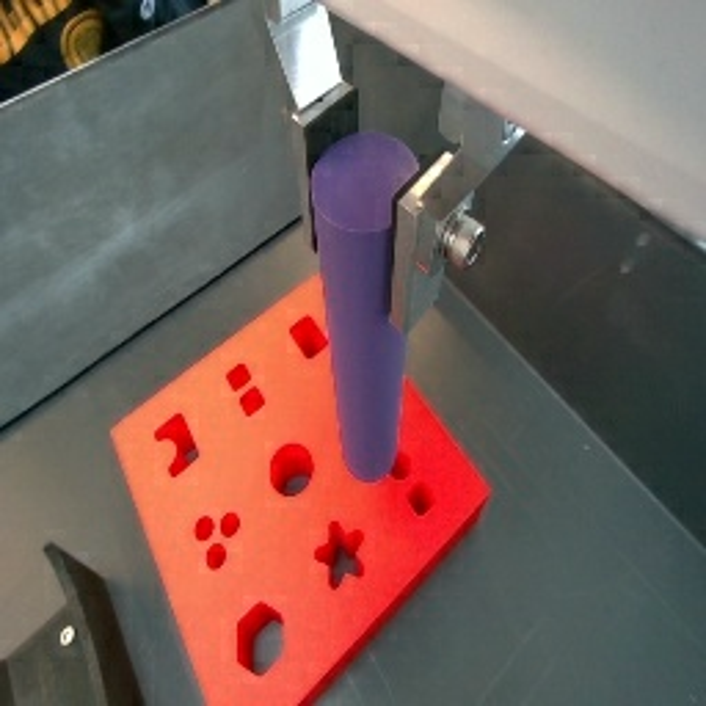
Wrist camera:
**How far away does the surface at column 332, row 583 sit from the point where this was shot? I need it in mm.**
345 millimetres from the camera.

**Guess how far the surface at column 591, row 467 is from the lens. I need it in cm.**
It's roughly 39.0 centimetres from the lens.

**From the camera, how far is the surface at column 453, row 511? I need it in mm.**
Roughly 328 millimetres from the viewpoint.

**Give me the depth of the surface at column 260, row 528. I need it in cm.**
The camera is 33.0 centimetres from the surface at column 260, row 528.

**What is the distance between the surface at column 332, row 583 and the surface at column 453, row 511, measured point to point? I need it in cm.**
10.6 centimetres or so.

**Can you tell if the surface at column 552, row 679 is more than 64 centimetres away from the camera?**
no

